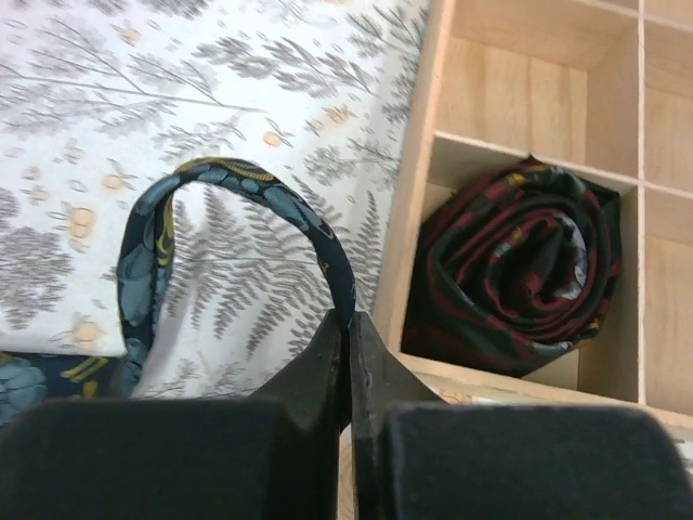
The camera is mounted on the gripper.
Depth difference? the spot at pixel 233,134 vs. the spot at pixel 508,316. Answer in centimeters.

8.4

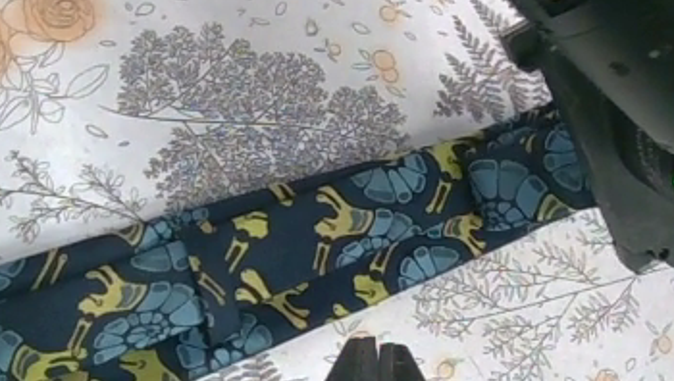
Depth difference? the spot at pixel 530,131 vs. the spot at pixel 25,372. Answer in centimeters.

7.7

